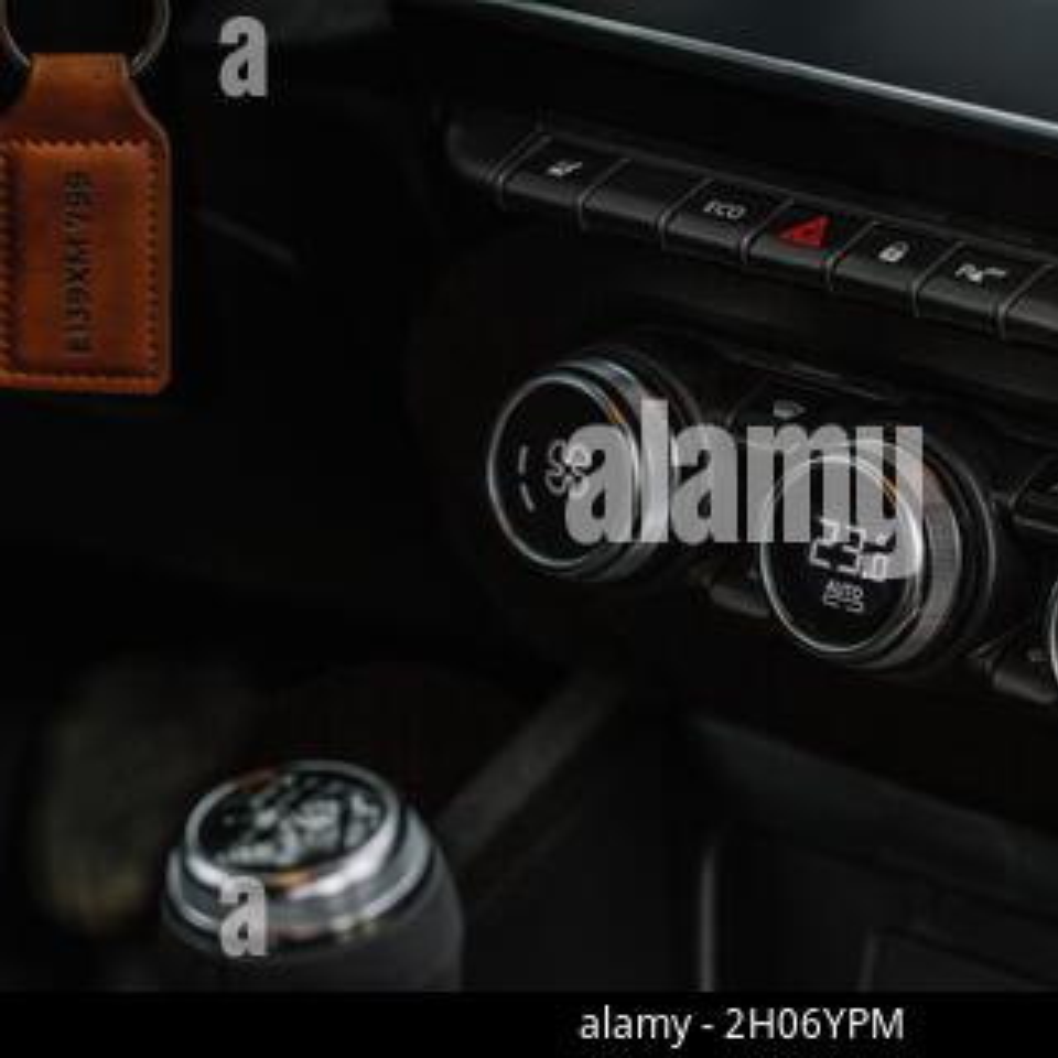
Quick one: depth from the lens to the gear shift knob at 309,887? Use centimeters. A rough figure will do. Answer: 85 cm
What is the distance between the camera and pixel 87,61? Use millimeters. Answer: 899 mm
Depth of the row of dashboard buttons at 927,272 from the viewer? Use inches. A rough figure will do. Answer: 33 in
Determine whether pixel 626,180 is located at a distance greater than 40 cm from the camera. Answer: yes
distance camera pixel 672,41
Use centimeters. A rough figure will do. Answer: 85 cm
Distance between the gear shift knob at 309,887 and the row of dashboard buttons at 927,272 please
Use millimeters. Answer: 173 mm
